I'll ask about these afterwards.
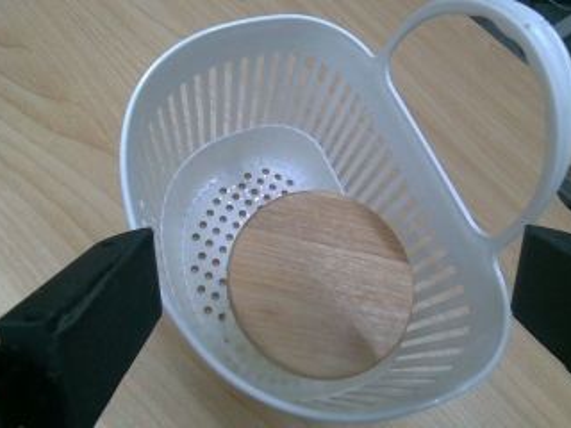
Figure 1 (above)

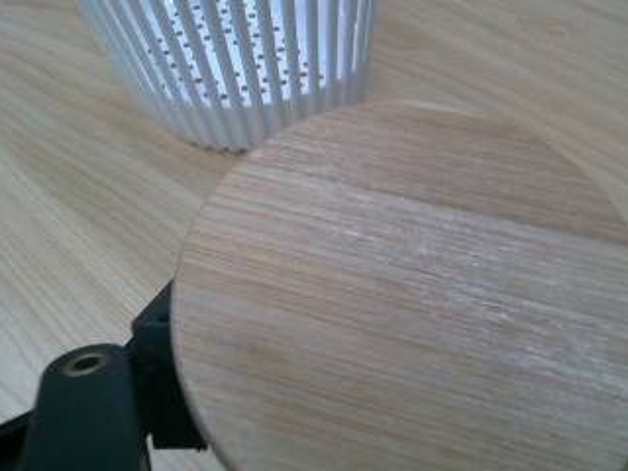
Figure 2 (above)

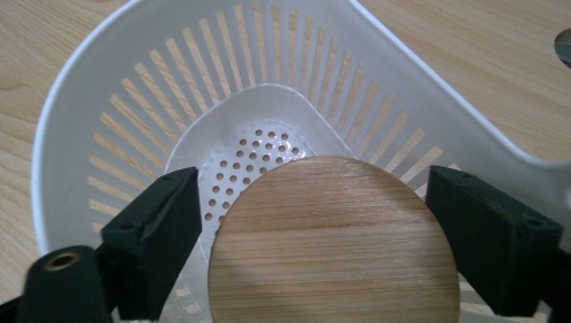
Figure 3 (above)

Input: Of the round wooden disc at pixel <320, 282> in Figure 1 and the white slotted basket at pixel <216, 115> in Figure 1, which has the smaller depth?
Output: The round wooden disc
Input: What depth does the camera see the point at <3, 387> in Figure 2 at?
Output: About 0.154 meters
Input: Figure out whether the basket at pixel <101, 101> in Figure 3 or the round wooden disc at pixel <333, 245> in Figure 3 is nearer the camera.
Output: The round wooden disc
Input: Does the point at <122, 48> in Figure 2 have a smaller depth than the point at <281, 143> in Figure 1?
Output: Yep
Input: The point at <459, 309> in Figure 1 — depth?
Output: About 0.155 meters
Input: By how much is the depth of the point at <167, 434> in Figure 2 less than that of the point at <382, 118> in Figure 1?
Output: 0.095 meters
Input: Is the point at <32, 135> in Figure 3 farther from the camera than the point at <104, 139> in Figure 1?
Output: Nope
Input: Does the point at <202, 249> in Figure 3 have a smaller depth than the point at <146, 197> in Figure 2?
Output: Yep
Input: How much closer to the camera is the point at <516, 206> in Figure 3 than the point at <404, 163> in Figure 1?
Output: 0.101 meters
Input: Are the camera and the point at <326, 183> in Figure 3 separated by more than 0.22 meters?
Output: Nope
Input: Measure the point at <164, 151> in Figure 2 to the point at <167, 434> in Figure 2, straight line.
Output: About 0.153 meters
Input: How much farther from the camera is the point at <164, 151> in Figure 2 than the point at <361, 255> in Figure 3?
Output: 0.123 meters
